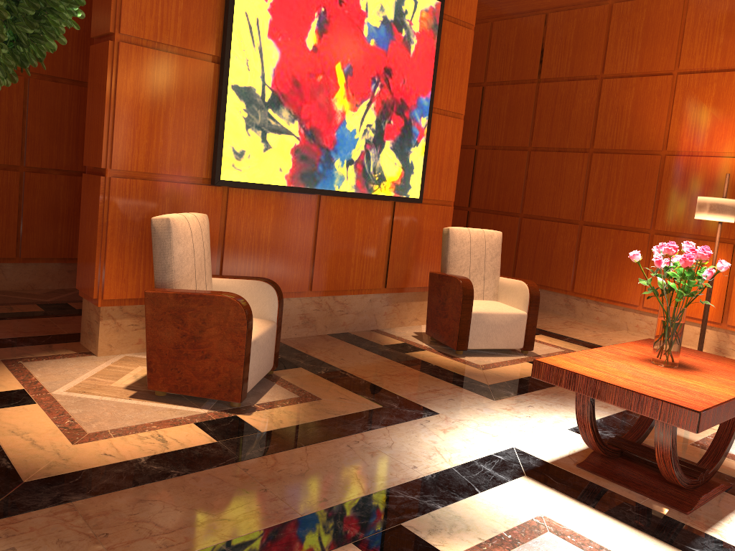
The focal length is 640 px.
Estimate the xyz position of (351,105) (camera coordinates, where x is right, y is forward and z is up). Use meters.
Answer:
(-0.12, 4.88, 1.11)

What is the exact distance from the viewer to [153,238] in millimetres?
3386

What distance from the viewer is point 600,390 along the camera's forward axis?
2622 mm

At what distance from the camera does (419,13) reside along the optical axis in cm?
521

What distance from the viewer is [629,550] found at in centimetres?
234

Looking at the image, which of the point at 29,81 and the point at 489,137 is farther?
the point at 489,137

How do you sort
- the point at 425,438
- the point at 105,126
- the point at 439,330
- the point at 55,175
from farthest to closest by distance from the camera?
the point at 55,175, the point at 439,330, the point at 105,126, the point at 425,438

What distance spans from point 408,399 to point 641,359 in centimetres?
133

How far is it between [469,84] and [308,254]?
4453 mm

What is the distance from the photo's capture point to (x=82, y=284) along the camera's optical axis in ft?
13.3

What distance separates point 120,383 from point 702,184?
5.47m

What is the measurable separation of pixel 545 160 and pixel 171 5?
483 centimetres

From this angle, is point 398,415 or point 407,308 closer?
point 398,415

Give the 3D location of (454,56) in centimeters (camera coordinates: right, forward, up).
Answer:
(77, 565, 172)

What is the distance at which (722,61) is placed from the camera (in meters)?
6.02

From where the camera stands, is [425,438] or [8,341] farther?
[8,341]

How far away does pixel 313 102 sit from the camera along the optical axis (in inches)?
183

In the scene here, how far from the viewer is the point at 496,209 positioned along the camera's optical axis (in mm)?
7948

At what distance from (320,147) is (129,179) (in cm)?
143

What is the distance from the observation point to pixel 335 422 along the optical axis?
10.8 feet

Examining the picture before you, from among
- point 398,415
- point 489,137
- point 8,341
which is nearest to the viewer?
point 398,415

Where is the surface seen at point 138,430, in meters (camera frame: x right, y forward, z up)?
(-1.06, 2.95, -0.83)

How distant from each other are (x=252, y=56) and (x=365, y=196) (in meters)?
1.43
